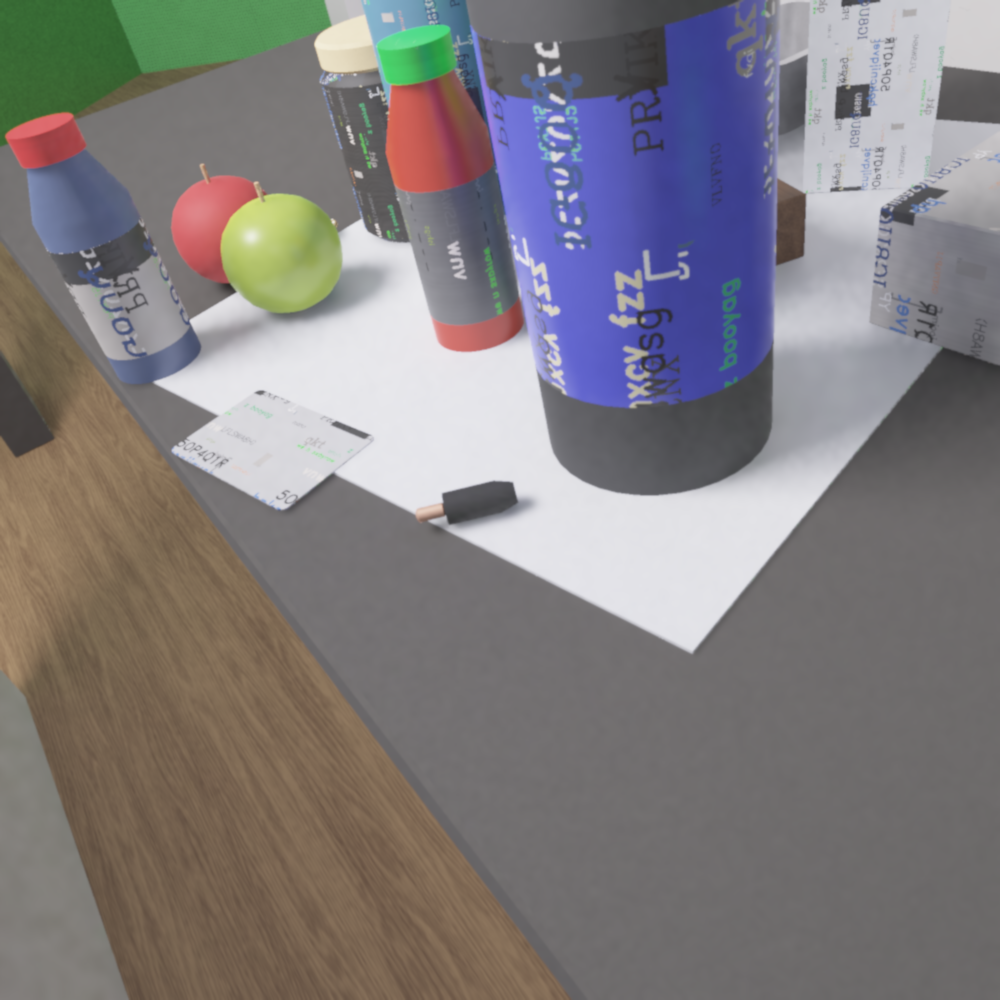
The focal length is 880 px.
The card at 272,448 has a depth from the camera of 38.9 cm.
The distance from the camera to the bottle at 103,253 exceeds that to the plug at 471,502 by 9.3 cm.
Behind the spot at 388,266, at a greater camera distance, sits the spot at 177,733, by 60.9 cm.
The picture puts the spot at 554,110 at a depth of 23.8 cm.
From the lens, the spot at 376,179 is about 50.0 cm away.
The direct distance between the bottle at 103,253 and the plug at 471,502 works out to 23.1 cm.
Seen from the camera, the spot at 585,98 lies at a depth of 23.2 cm.
